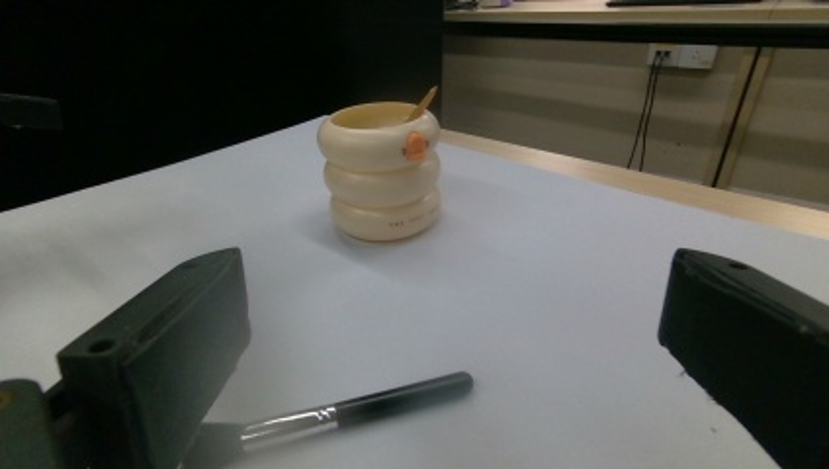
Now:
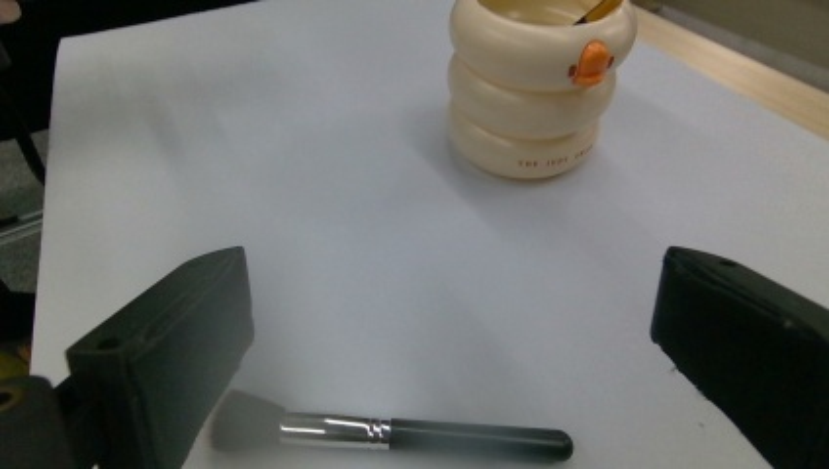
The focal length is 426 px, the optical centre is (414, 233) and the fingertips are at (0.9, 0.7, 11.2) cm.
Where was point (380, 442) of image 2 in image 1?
[330, 422]
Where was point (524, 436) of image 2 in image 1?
[435, 383]
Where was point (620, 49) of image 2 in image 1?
[432, 137]
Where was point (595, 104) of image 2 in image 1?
[429, 174]
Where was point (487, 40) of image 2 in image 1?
[346, 144]
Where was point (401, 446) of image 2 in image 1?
[347, 421]
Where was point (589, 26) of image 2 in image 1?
[407, 125]
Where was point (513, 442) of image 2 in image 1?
[429, 389]
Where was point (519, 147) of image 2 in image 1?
[387, 214]
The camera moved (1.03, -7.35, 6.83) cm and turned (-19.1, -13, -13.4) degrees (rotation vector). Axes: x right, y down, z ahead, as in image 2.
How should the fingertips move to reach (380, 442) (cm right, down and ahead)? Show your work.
Same point in image 1: (330, 422)
Lens distortion: small
With the camera's turn undone = (330, 422) rotated by (19.1, 13, 13.4) degrees = (409, 256)
Parallax in y = 256 - 442 = -186 px
Pixels from centre = 256 - 233 = 23 px
Depth = (focal length · move down - pixels from centre · move ahead) / parallax = (426 · (-7.35) - 23 · 6.83) / (-186) = (-3131.1 - 157.09) / (-186) = -3288.19 / (-186) = 17.7 cm
Right of the camera = (x - centre x) · depth / focal length = (380 - 414) · 17.7 / 426 = -1.4 cm
Down from the camera = (y - centre y) · depth / focal length = (442 - 233) · 17.7 / 426 = 8.7 cm
From the fingertips = (right, down, depth) - fingertips = (-1.4, 8.7, 17.7) - (0.9, 0.7, 11.2) = (-2.3, 8.0, 6.5) cm
Between the fingers? no
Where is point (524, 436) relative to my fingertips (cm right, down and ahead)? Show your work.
Same point in image 1: (435, 383)
Lens distortion: small
With the camera's turn undone = (435, 383) rotated by (19.1, 13, 13.4) degrees = (512, 250)
Parallax in y = 250 - 436 = -186 px
Pixels from centre = 250 - 233 = 17 px
Depth = (focal length · move down - pixels from centre · move ahead) / parallax = (426 · (-7.35) - 17 · 6.83) / (-186) = (-3131.1 - 116.11) / (-186) = -3247.21 / (-186) = 17.5 cm
Right of the camera = (x - centre x) · depth / focal length = (524 - 414) · 17.5 / 426 = 4.5 cm
Down from the camera = (y - centre y) · depth / focal length = (436 - 233) · 17.5 / 426 = 8.3 cm
From the fingertips = (right, down, depth) - fingertips = (4.5, 8.3, 17.5) - (0.9, 0.7, 11.2) = (3.6, 7.6, 6.3) cm
Between the fingers? no
